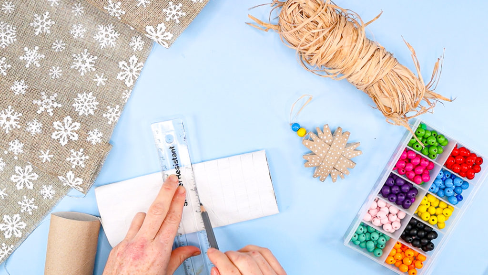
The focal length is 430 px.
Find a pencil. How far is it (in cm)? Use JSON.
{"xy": [208, 228], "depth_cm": 42.4}
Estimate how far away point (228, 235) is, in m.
0.459
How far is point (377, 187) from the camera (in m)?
0.456
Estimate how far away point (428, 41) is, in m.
0.453
